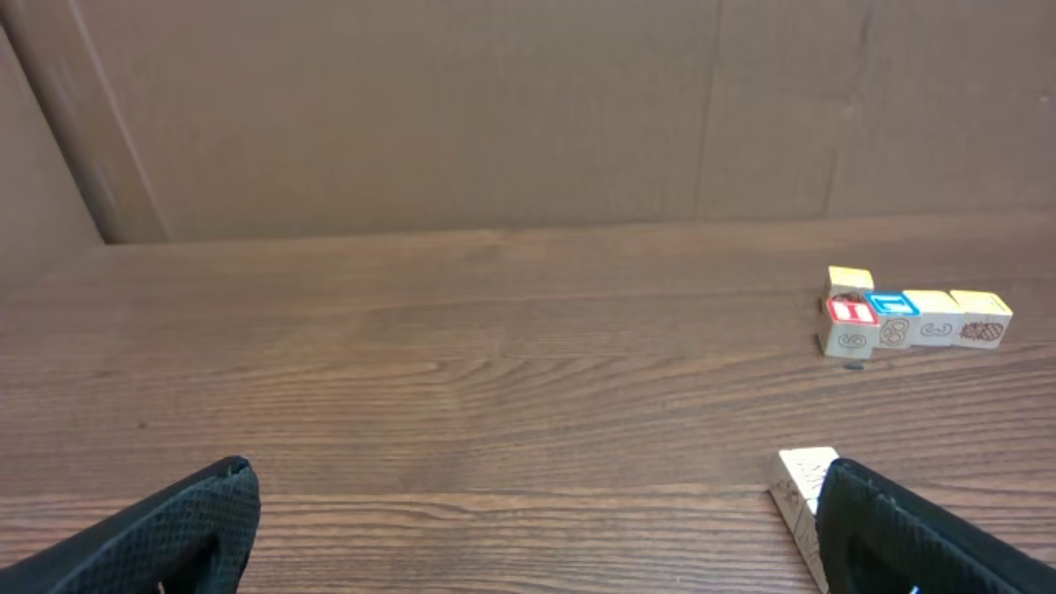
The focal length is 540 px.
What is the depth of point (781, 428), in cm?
32.7
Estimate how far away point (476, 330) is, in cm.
44.0
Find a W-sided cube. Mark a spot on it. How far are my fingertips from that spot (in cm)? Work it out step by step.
Where the fingertips would meet: at (525, 488), depth ≈ 9.5 cm
W-sided cube: at (896, 311), depth ≈ 37.8 cm
Forward = object depth - fingertip depth = 37.8 - 9.5 = 28.3 cm
Right of the fingertips ≈ 26.1 cm
Down from the fingertips ≈ -2.5 cm
Distance = sqrt(forward^2 + right^2 + down^2) = sqrt(28.3^2 + 26.1^2 + (-2.5)^2) = 38.6 cm
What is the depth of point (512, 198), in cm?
61.2
